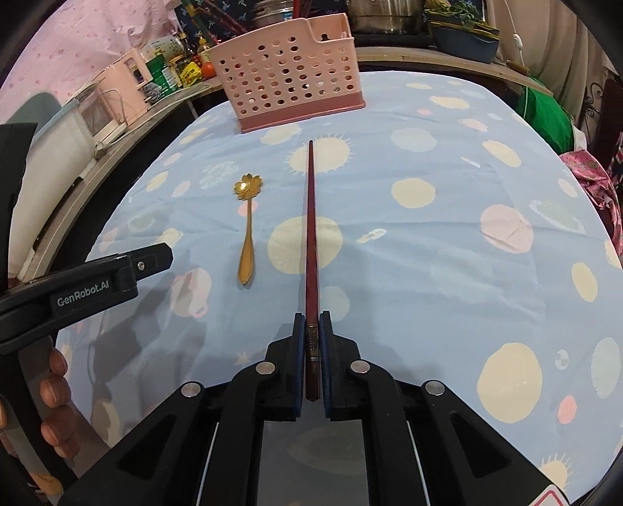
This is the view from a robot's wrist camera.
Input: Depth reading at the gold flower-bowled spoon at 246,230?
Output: 18.8 centimeters
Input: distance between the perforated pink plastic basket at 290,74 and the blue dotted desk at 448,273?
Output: 28.6 centimeters
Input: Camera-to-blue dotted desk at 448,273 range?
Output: 12.9 centimeters
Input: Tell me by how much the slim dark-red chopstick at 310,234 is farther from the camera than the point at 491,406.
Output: 7.9 centimeters
